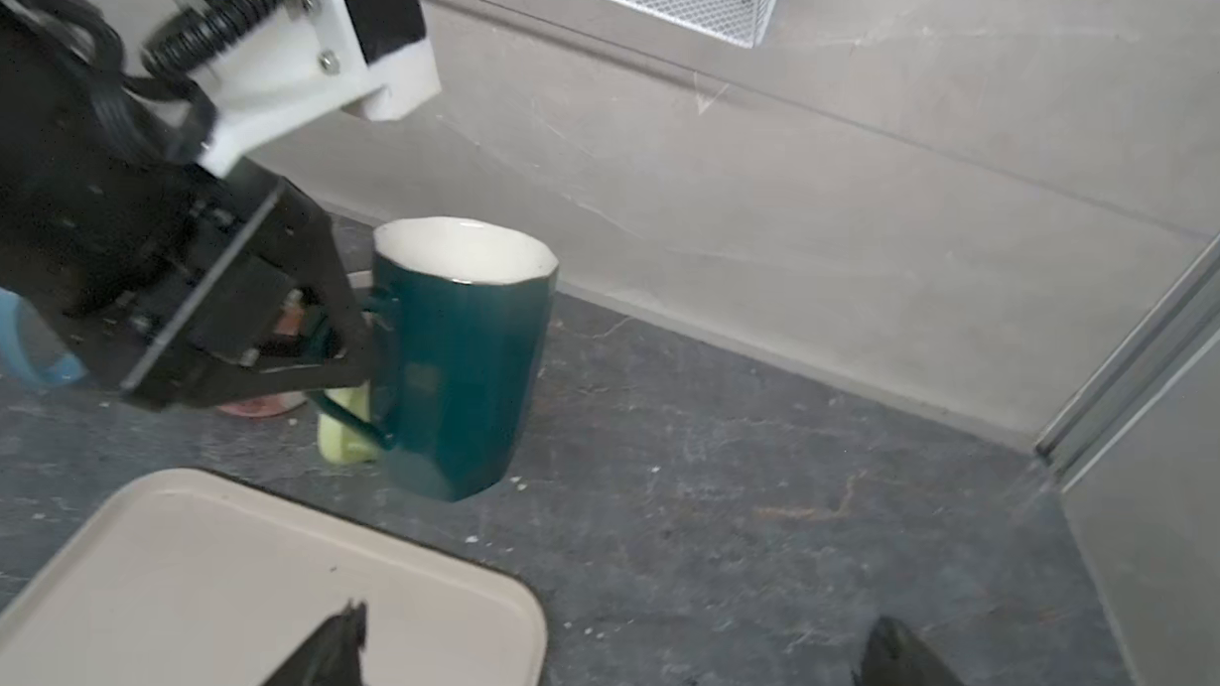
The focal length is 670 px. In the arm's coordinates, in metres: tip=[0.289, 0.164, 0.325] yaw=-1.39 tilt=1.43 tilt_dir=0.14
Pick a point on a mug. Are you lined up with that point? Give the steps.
Mug: at (462, 359)
Where the gripper would land, going straight down: below the image
Error right in the image ≈ -0.043 m
Error up in the image ≈ 0.157 m
Image right, in the arm's axes = (cos(yaw), sin(yaw)) = (cos(-1.39), sin(-1.39)) = (0.180, -0.984)
Image up, in the arm's axes = (-sin(yaw), cos(yaw)) = (0.984, 0.180)
Move = error right * image right + error up * image up = -0.043 * (0.180, -0.984) + 0.157 * (0.984, 0.180) = (0.147, 0.071) m
New position = tip + move = (0.289, 0.164) + (0.147, 0.071) = (0.436, 0.235) m
Length of the move = sqrt(0.147^2 + 0.071^2) = 0.163 m
Lined up (within 0.02 m)? 0.163 >= 0.02, so no
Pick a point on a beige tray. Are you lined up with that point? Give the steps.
Beige tray: at (169, 647)
Where the gripper would land, going straight down: below the image
Error right in the image ≈ -0.170 m
Error up in the image ≈ 0.131 m
Image right, in the arm's axes = (cos(yaw), sin(yaw)) = (cos(-1.39), sin(-1.39)) = (0.180, -0.984)
Image up, in the arm's axes = (-sin(yaw), cos(yaw)) = (0.984, 0.180)
Move = error right * image right + error up * image up = -0.170 * (0.180, -0.984) + 0.131 * (0.984, 0.180) = (0.098, 0.191) m
New position = tip + move = (0.289, 0.164) + (0.098, 0.191) = (0.387, 0.355) m
Length of the move = sqrt(0.098^2 + 0.191^2) = 0.215 m
Lined up (within 0.02 m)? 0.215 >= 0.02, so no
